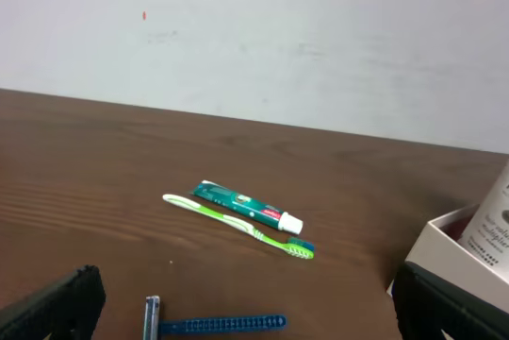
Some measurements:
What forward advance puts the fingertips level with the white tube seen at [499, 239] in millimetres? No need to be exact. Reply in plain English. Still 100 millimeters.
Hey, is the green toothpaste tube seen at [254, 209] within 420 millimeters of your fingertips right now? Answer yes or no. yes
how far to the green-white toothbrush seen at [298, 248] from the fingertips
Measure in millimetres. No need to be exact. Reply in plain English. Approximately 241 millimeters.
On which side, left or right, of the fingers is the white tube seen at [499, 239]? Reply in plain English. Pretty sure it's right.
